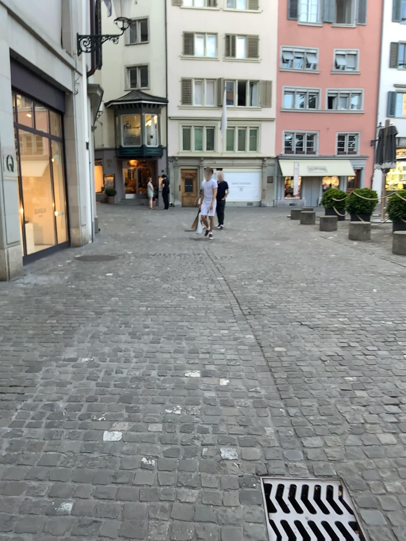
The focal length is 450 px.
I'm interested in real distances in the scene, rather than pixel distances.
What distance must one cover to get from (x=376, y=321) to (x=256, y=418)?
2.21m

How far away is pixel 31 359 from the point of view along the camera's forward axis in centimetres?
337

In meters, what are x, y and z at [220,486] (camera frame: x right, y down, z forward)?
(0.08, 1.00, 2.04)

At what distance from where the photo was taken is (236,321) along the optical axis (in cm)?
439

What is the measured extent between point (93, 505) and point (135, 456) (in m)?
0.36

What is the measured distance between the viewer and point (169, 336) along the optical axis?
3965mm

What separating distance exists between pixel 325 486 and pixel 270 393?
2.89 feet

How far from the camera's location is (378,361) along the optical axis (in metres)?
3.38

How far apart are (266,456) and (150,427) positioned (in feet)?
2.12

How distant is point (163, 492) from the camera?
1.98 metres

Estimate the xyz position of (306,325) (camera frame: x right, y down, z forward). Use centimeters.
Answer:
(98, 57, 426)

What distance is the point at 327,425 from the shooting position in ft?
8.36

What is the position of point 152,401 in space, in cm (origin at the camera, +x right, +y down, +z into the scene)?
(-31, 84, 277)

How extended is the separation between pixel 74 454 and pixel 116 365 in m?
1.10

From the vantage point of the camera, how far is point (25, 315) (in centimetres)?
442

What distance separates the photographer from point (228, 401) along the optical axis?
9.21ft

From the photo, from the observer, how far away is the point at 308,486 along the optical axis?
2.08 m
